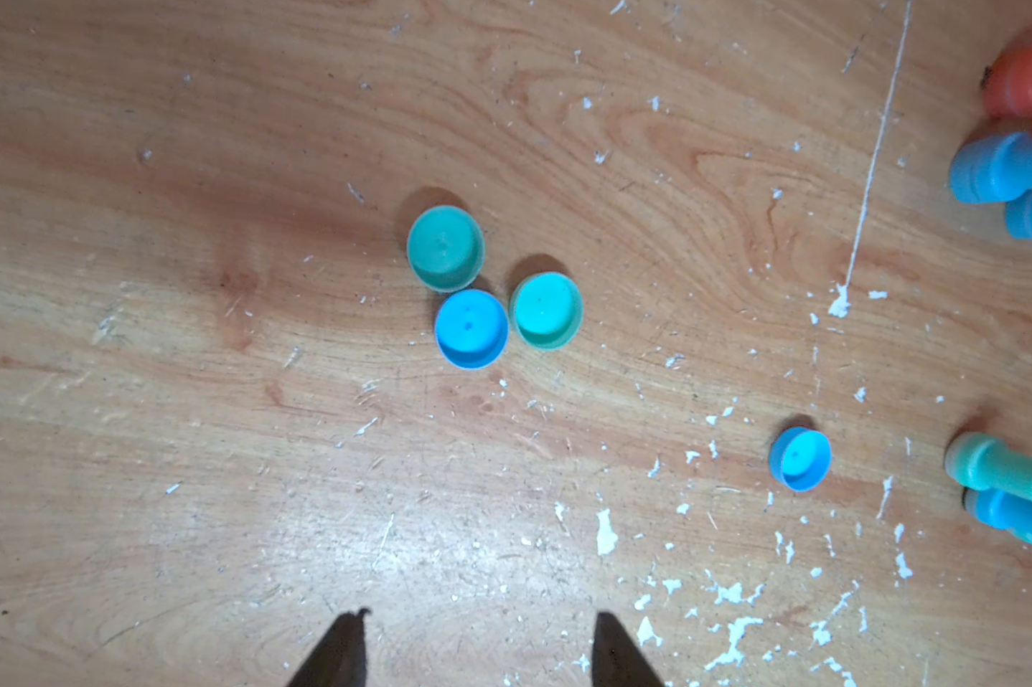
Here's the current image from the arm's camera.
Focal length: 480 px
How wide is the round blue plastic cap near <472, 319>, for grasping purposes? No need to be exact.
1 in.
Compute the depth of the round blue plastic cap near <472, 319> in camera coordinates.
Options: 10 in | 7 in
7 in
